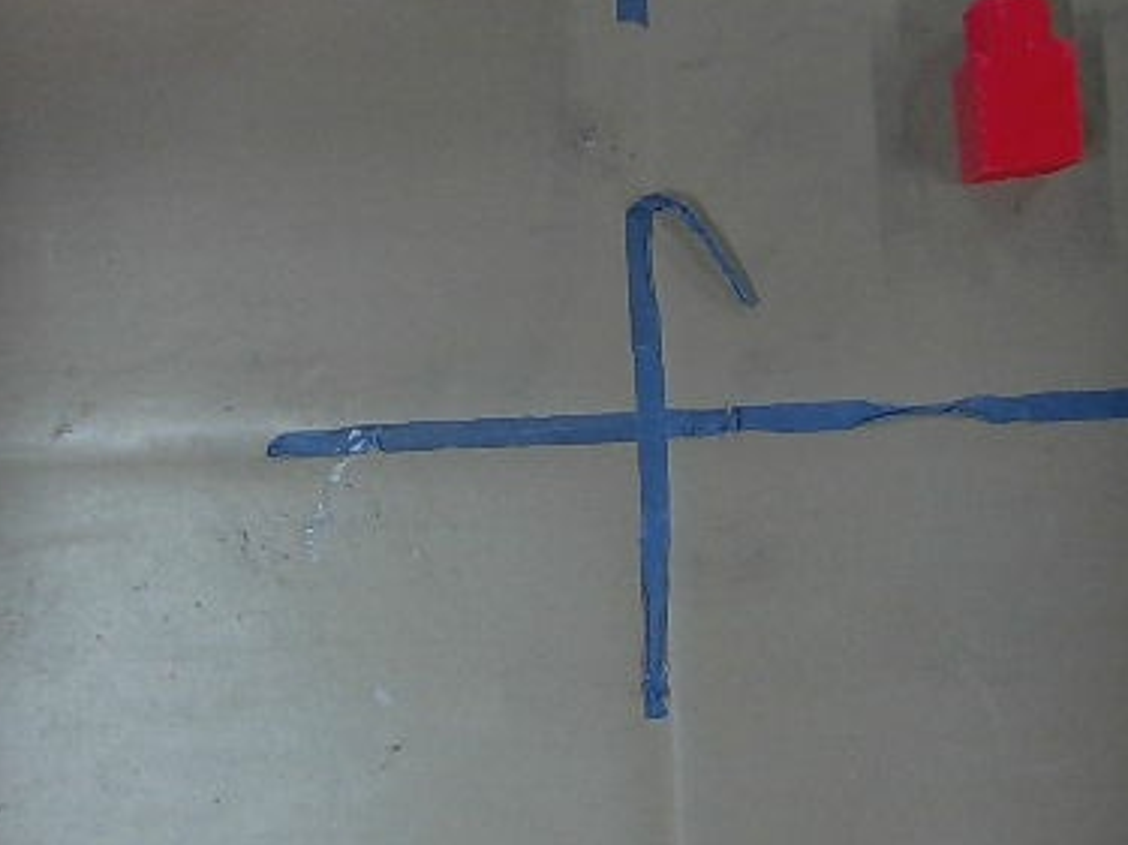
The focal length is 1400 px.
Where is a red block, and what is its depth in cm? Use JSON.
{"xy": [1021, 100], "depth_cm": 43.3}
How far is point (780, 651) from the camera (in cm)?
48.5
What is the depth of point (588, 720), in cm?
49.2
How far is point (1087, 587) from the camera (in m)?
0.475
